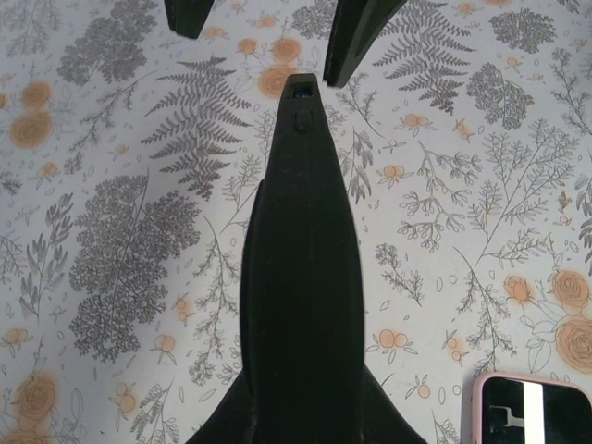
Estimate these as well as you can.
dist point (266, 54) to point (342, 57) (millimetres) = 265
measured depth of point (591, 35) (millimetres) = 389
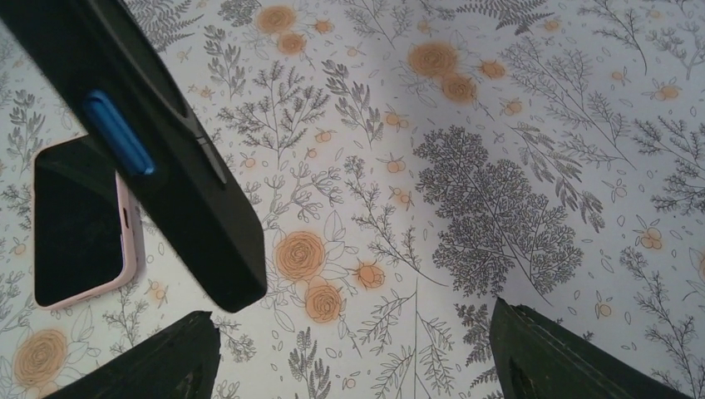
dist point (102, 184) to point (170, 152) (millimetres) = 281
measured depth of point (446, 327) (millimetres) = 247
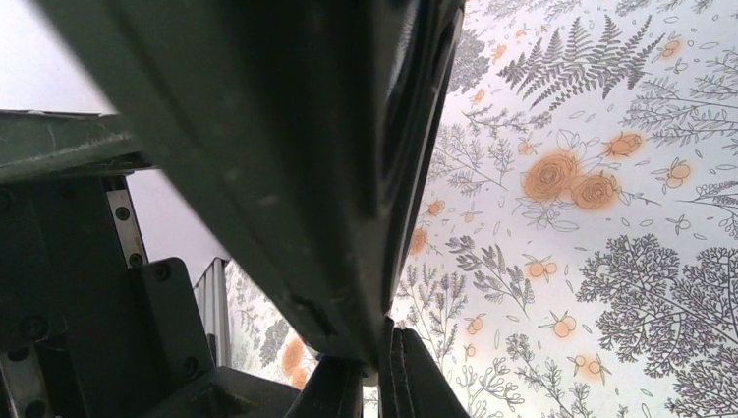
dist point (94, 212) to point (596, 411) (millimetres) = 267
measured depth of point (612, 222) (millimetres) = 276
